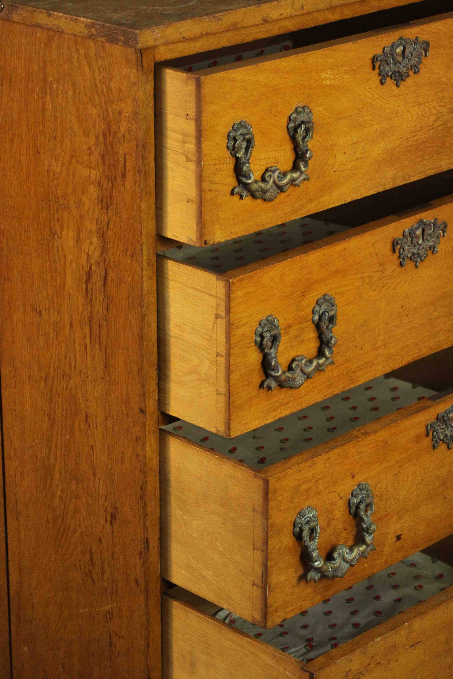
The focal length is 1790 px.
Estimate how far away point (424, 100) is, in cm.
220.8
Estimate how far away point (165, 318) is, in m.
2.07
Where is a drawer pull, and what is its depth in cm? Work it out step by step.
Location: (341, 551)
Endpoints: (307, 581), (373, 497)
Apparent size = sqrt((373 - 307)^2 + (581 - 497)^2) = 107 px
True size: about 13.0 cm
Distance = focal length * true size / apparent size = 1790 * 13.0 / 107 = 217.5 cm
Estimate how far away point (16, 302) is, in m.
2.18
